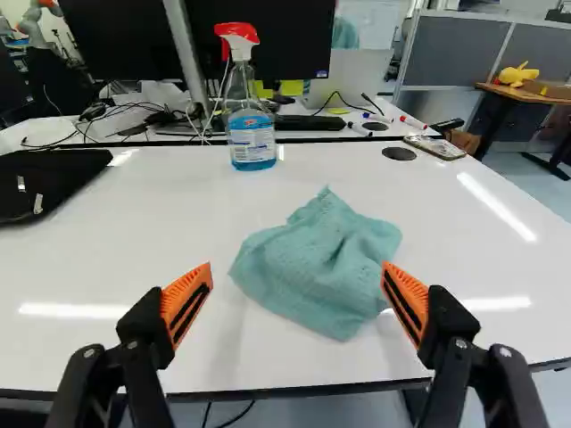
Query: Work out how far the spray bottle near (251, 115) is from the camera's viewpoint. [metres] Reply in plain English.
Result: The depth of the spray bottle near (251, 115) is 0.441 metres.
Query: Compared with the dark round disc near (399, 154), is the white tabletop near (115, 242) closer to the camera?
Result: yes
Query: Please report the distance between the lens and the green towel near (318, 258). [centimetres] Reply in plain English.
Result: From where the picture was taken, the green towel near (318, 258) is about 24.4 centimetres away.
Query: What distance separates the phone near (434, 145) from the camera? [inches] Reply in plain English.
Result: In this image, the depth of the phone near (434, 145) is roughly 23.7 inches.
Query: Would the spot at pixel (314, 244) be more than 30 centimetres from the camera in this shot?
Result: no
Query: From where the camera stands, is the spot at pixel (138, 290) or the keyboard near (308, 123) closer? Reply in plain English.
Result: The nearer to the camera, of the spot at pixel (138, 290) and the keyboard near (308, 123), is the spot at pixel (138, 290).
